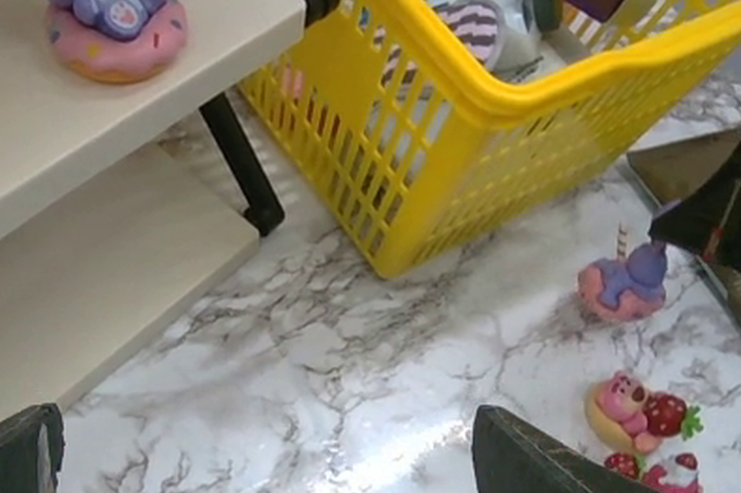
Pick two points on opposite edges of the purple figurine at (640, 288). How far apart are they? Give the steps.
Physical span ≈ 5.0 cm
Endpoints: (608, 259), (659, 306)
Apparent span = √((659 - 608)² + (306 - 259)²) = 69 px
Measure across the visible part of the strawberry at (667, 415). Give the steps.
Physical span ≈ 3.5 cm
Endpoints: (646, 415), (698, 415)
Apparent span = 698 - 646 = 52 px
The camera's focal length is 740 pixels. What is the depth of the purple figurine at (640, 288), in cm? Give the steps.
Depth = focal length · physical span / apparent span = 740 · 5.0 / 69 = 53.6 cm
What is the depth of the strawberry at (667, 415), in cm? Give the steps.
Depth = focal length · physical span / apparent span = 740 · 3.5 / 52 = 49.8 cm
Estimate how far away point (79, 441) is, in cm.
48.5
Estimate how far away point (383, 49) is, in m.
0.41
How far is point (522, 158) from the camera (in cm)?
46.9
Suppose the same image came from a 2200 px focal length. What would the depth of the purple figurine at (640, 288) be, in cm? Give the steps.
Depth = focal length · physical span / apparent span = 2200 · 5.0 / 69 = 159.4 cm
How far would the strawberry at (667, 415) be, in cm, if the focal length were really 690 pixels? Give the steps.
Depth = focal length · physical span / apparent span = 690 · 3.5 / 52 = 46.4 cm
